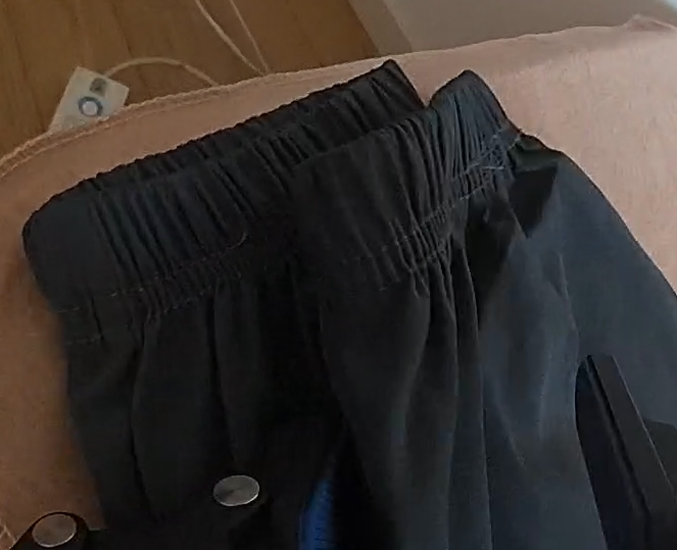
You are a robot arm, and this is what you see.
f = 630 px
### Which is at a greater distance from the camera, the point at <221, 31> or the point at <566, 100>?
the point at <221, 31>

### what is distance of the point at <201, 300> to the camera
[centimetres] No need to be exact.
roughly 11 centimeters

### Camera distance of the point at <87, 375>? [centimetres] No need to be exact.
roughly 10 centimeters

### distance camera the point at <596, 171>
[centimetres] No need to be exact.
roughly 24 centimeters

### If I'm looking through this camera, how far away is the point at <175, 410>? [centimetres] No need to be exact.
roughly 10 centimeters

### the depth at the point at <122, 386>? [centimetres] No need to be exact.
roughly 10 centimeters

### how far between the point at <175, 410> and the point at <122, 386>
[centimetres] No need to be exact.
roughly 1 centimeter

